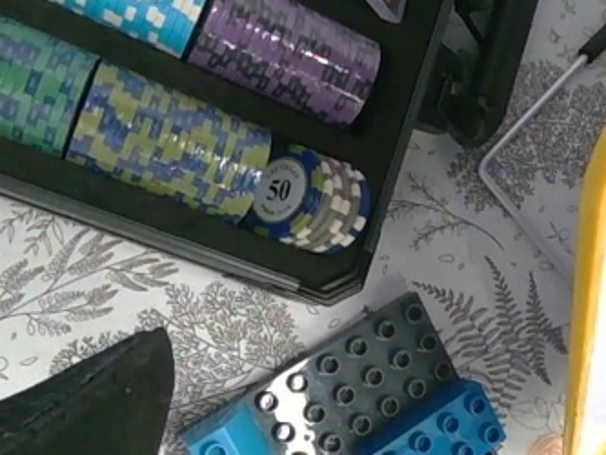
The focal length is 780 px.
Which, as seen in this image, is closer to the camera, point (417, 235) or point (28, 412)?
point (28, 412)

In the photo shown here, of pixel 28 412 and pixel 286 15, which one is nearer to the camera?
pixel 28 412

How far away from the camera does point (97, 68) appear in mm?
286

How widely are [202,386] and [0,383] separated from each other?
80 mm

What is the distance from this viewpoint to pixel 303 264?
31.5 centimetres

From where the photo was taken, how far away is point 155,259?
0.349 meters

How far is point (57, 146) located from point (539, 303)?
251 mm

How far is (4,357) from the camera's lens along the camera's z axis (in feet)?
1.081

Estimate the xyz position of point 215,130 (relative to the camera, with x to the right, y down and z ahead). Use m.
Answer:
(-0.031, -0.035, 0.293)

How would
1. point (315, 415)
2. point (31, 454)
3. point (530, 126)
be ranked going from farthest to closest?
1. point (530, 126)
2. point (315, 415)
3. point (31, 454)

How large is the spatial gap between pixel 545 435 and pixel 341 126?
20.4cm

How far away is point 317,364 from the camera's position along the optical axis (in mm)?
356

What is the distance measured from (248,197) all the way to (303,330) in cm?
9.2

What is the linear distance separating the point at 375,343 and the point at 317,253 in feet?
0.232

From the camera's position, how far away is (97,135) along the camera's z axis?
0.926 ft

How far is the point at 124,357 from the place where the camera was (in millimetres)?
130

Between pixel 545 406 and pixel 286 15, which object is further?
pixel 545 406

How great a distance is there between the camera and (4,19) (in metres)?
0.282

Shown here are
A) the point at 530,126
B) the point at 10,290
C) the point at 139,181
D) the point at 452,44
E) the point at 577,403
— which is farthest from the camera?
the point at 530,126

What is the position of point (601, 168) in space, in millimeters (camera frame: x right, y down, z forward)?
(65, -13, 164)

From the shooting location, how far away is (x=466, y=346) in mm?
389

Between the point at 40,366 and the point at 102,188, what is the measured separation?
8.8 cm

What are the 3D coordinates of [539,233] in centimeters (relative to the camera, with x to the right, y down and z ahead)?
(12.7, 0.3, 40.6)
